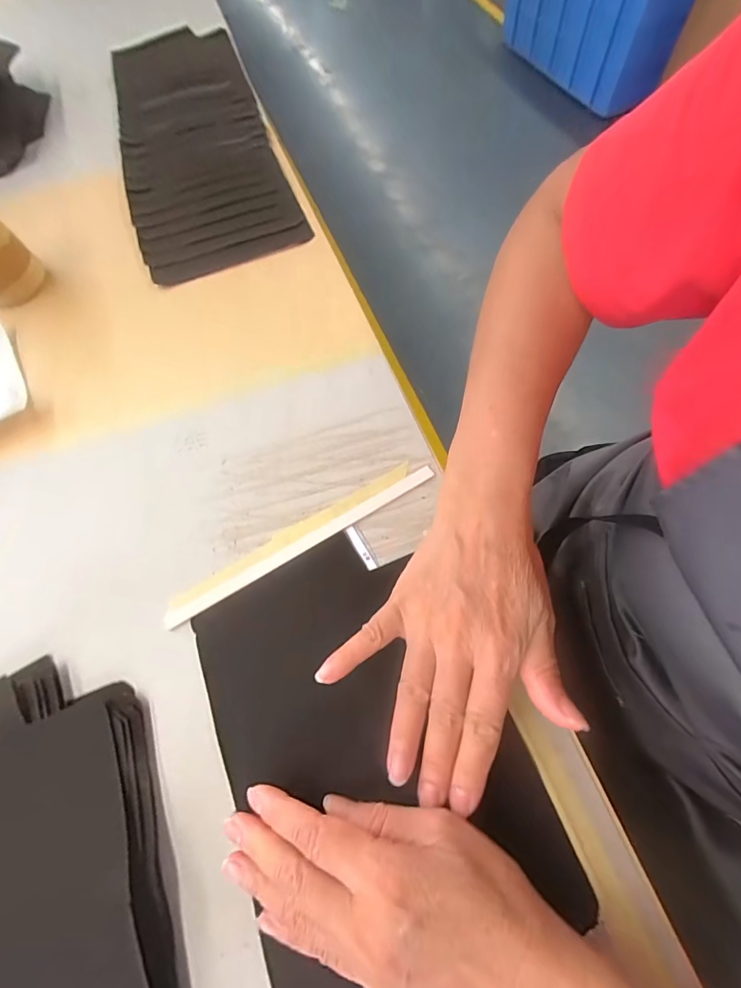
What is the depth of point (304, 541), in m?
0.313
